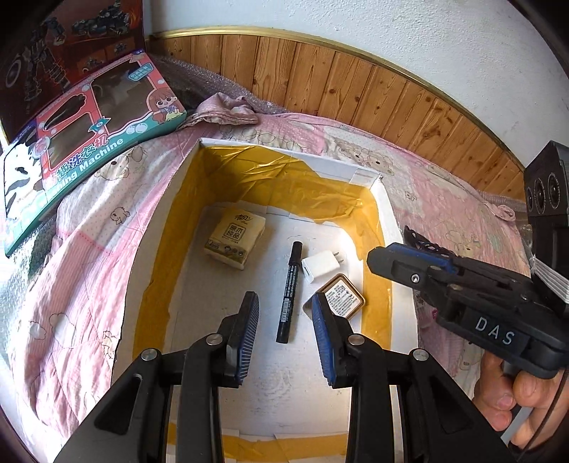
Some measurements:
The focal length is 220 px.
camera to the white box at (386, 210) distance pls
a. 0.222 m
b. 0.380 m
a
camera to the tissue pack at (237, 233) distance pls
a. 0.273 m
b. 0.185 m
a
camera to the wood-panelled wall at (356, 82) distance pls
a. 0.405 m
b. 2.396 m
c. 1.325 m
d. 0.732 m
a
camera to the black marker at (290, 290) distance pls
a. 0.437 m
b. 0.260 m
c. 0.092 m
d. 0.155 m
b
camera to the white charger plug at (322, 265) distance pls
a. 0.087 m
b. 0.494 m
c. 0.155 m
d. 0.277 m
d
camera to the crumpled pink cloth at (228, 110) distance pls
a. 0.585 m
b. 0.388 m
b
